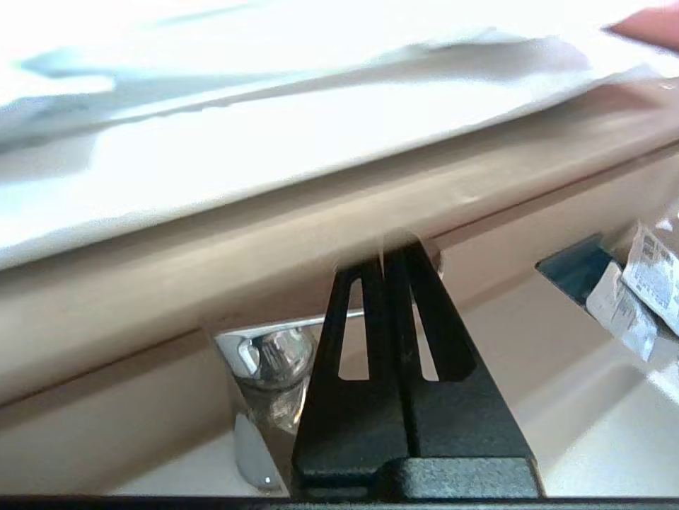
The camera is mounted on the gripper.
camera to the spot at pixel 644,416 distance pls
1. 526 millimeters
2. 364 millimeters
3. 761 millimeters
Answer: 2. 364 millimeters
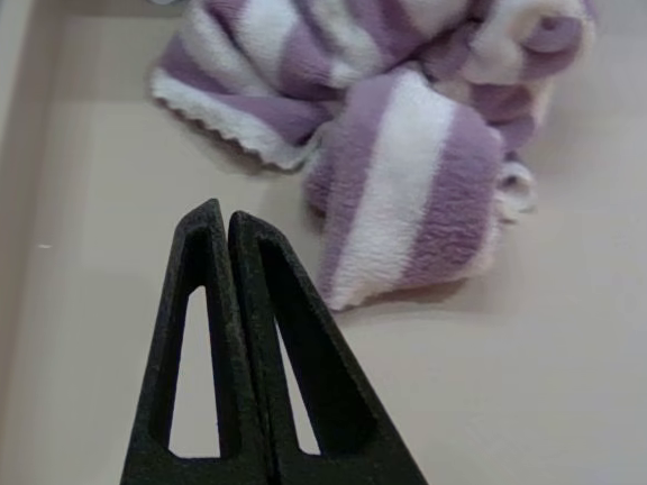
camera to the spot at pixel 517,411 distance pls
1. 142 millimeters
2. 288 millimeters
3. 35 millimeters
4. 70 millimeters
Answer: 2. 288 millimeters
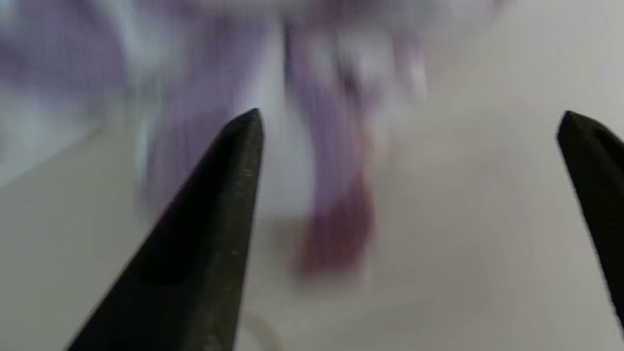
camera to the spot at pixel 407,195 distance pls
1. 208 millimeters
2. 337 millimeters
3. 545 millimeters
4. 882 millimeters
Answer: 1. 208 millimeters
